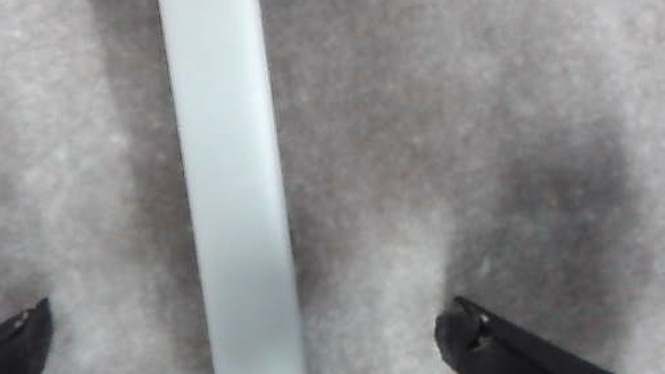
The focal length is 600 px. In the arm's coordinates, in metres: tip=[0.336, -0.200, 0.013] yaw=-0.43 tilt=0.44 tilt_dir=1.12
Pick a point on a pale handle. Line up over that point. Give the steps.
Pale handle: at (227, 212)
Where the gripper would land: (250, 320)
Gap right in the picture ≈ -0.004 m
Gap up in the picture ≈ 0.023 m
Picture right, in the arm's axes = (cos(yaw), sin(yaw)) = (cos(-0.43), sin(-0.43)) = (0.909, -0.417)
Picture up, in the arm's axes = (-sin(yaw), cos(yaw)) = (0.417, 0.909)
Move = gap right * picture right + gap up * picture up = -0.004 * (0.909, -0.417) + 0.023 * (0.417, 0.909) = (0.006, 0.023) m
Target = tip + move = (0.336, -0.200) + (0.006, 0.023) = (0.342, -0.177) m
Distance to move = sqrt(0.006^2 + 0.023^2) = 0.024 m
Lined up before the move (within 0.02 m)? 0.024 >= 0.02, so no
